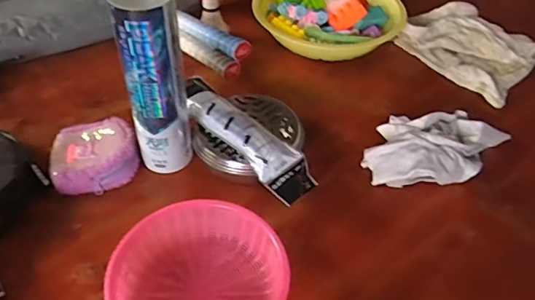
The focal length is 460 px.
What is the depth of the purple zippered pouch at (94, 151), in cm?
58.5
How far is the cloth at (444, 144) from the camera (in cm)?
60.1
